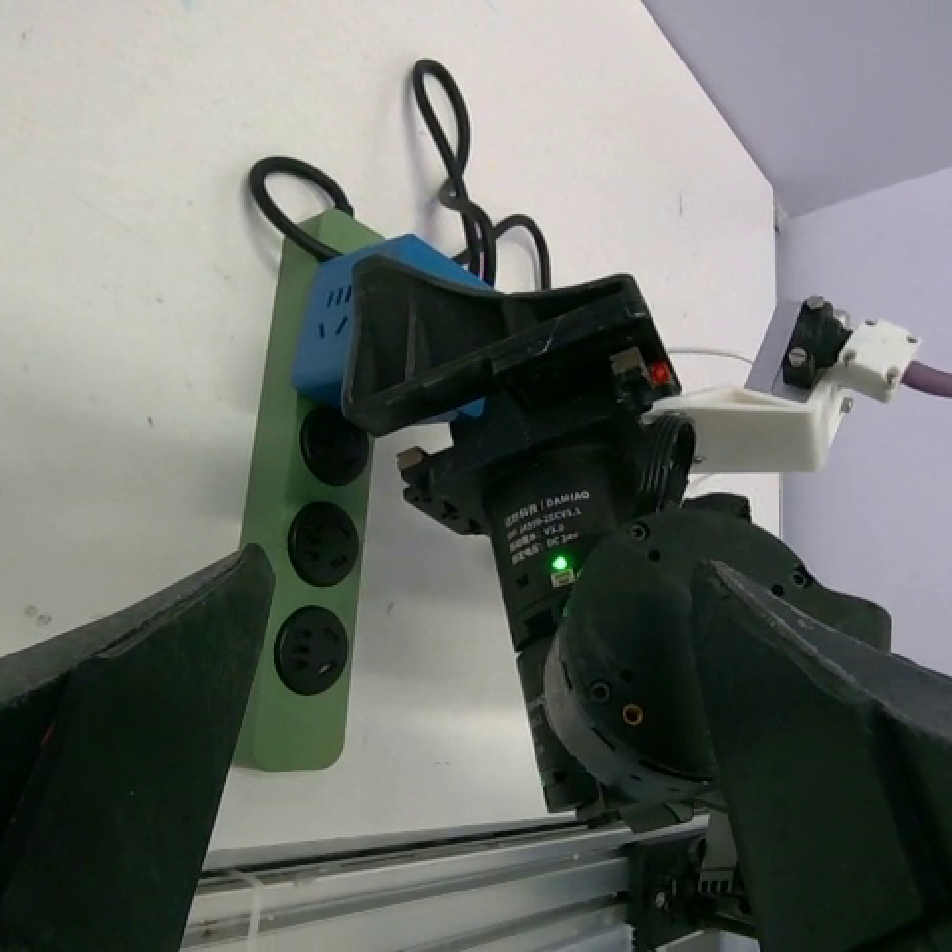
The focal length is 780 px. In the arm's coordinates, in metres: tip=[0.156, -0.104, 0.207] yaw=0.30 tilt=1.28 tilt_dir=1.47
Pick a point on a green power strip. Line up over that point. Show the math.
Green power strip: pixel (294, 732)
Spot straight below the gripper: (36, 594)
Error right in the picture ≈ 0.091 m
Error up in the picture ≈ -0.051 m
Picture right, in the arm's axes = (cos(yaw), sin(yaw)) = (cos(0.30), sin(0.30)) = (0.955, 0.296)
Picture up, in the arm's axes = (-sin(yaw), cos(yaw)) = (-0.296, 0.955)
Move = error right × picture right + error up × picture up = 0.091 × (0.955, 0.296) + (-0.051) × (-0.296, 0.955) = (0.102, -0.022) m
Target = tip + move = (0.156, -0.104) + (0.102, -0.022) = (0.258, -0.126) m
Length of the move = √(0.102² + (-0.022)²) = 0.104 m
Lined up before moving (within 0.02 m)? 0.104 ≥ 0.02, so no
